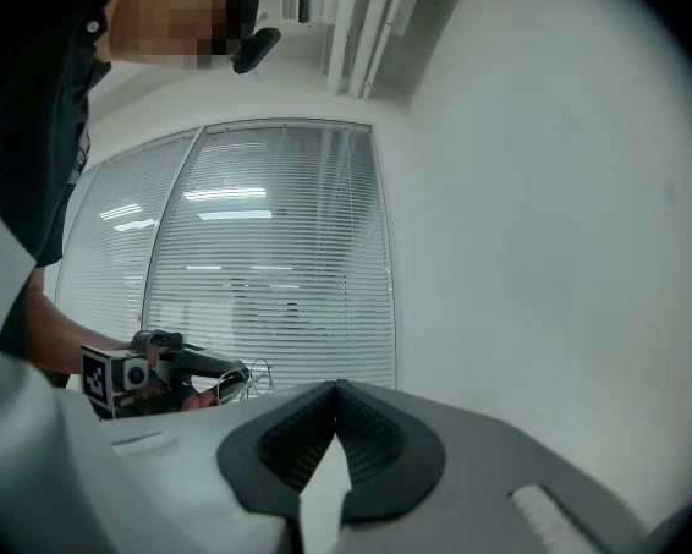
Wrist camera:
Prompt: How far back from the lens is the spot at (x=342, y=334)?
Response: The spot at (x=342, y=334) is at a depth of 0.655 m.

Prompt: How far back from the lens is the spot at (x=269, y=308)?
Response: The spot at (x=269, y=308) is at a depth of 0.634 m.

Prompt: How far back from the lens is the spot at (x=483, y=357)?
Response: The spot at (x=483, y=357) is at a depth of 0.497 m.

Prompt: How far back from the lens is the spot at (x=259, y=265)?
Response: The spot at (x=259, y=265) is at a depth of 0.669 m.

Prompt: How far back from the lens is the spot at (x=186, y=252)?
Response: The spot at (x=186, y=252) is at a depth of 0.630 m.

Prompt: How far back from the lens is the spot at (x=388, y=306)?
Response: The spot at (x=388, y=306) is at a depth of 0.709 m.

